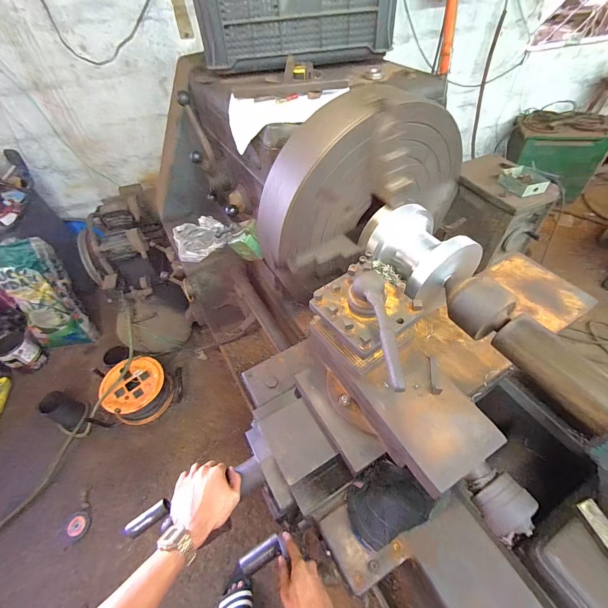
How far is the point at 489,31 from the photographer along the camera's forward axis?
1.820 metres

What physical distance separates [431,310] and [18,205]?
1873 millimetres

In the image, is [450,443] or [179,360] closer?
[450,443]

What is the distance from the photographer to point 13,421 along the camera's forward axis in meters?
1.464

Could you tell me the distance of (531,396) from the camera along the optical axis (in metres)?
0.667

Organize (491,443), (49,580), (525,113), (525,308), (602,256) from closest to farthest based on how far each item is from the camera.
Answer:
1. (491,443)
2. (525,308)
3. (49,580)
4. (602,256)
5. (525,113)

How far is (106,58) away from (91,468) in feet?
6.049

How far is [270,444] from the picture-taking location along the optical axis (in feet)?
1.945

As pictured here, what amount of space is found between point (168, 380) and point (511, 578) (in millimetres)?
1448

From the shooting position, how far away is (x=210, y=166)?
0.973 metres

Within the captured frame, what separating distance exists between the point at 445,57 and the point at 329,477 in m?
0.964

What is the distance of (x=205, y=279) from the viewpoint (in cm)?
108.9

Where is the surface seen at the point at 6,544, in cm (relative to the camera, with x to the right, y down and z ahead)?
(-113.0, 91.1, 120.1)

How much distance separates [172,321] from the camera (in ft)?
5.018

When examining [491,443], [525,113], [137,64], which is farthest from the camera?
[525,113]

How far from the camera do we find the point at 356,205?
2.110 feet

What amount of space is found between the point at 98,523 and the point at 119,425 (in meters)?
0.363

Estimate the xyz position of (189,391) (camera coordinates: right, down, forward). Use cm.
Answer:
(-58.4, 44.6, 160.8)

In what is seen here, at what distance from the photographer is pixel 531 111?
2.164 m

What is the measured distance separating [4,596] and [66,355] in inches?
38.42

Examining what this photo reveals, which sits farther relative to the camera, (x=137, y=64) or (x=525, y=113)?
(x=525, y=113)

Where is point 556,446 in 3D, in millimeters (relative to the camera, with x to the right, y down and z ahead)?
(555, 314, 695)

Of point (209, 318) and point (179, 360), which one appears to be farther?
point (179, 360)
